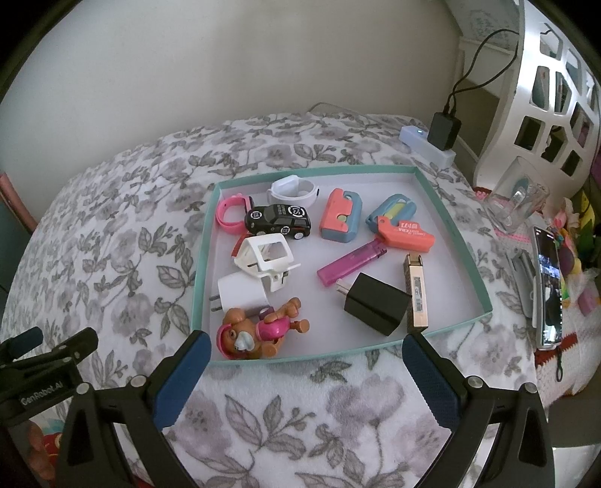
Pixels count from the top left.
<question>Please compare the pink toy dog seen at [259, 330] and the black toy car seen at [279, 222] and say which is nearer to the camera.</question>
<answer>The pink toy dog is closest.</answer>
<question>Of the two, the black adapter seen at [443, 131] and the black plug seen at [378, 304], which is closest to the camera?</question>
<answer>Looks like the black plug.</answer>
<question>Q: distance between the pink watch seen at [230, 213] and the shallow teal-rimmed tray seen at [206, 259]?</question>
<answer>The distance is about 0.083m.</answer>
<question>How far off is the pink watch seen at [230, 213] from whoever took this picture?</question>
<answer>Somewhere near 0.290m.</answer>
